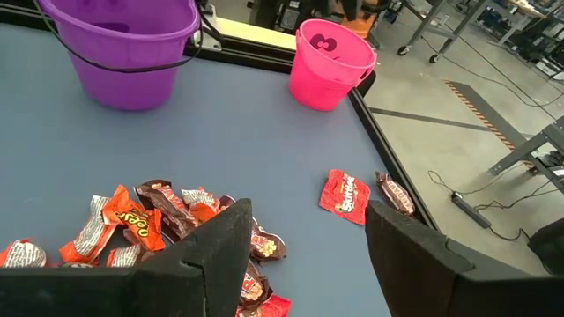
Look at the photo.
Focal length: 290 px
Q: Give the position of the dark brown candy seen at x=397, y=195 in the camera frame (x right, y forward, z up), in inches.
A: (6.9, 17.4, -2.1)
